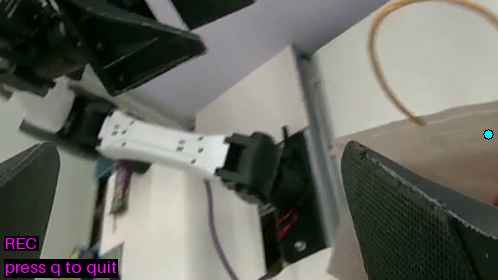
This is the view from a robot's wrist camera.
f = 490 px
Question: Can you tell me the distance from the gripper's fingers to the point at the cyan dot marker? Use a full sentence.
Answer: The distance from the fingertips to the point at the cyan dot marker is 293mm.

